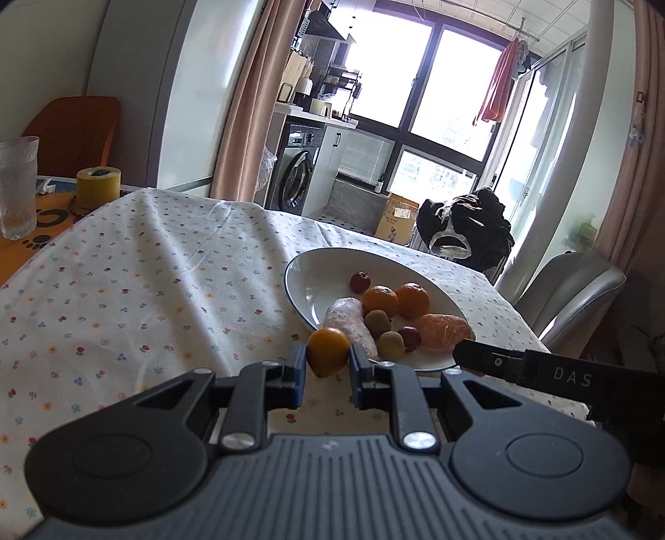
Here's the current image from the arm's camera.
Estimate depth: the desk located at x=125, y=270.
27.9 cm
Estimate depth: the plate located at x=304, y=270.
33.4 cm
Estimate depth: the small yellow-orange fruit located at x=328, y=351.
13.9 cm
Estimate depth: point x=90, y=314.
21.2 cm
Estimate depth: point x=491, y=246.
114.7 cm
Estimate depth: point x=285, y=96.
156.7 cm
